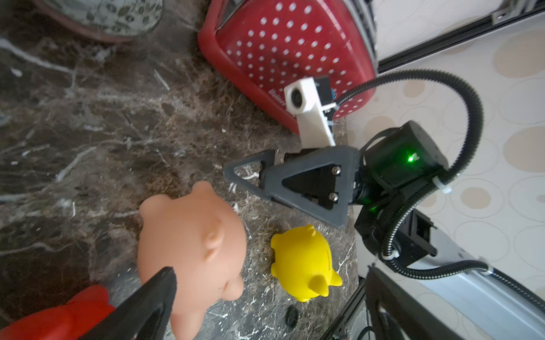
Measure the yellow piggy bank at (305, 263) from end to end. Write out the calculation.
Actual size: about 11.6 cm
Endpoints: (272, 275), (331, 254)
Size in pixels = sqrt((331 - 272)^2 + (275 - 254)^2) = 63 px
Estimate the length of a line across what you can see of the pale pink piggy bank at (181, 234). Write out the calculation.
Actual size: about 11.0 cm
Endpoints: (157, 195), (220, 298)
Size in pixels = sqrt((220 - 157)^2 + (298 - 195)^2) = 121 px
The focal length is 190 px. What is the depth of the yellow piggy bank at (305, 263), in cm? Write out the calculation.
Distance = focal length * actual size / size in pixels = 190 * 11.6 / 63 = 35.0 cm
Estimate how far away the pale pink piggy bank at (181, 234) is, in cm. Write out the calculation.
Distance = focal length * actual size / size in pixels = 190 * 11.0 / 121 = 17.3 cm
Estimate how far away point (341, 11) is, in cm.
21.6
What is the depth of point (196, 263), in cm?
16.0
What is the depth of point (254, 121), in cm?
36.6
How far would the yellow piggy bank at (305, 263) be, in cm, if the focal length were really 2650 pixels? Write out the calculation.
Distance = focal length * actual size / size in pixels = 2650 * 11.6 / 63 = 487.9 cm
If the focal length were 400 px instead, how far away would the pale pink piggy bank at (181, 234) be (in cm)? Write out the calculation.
Distance = focal length * actual size / size in pixels = 400 * 11.0 / 121 = 36.4 cm
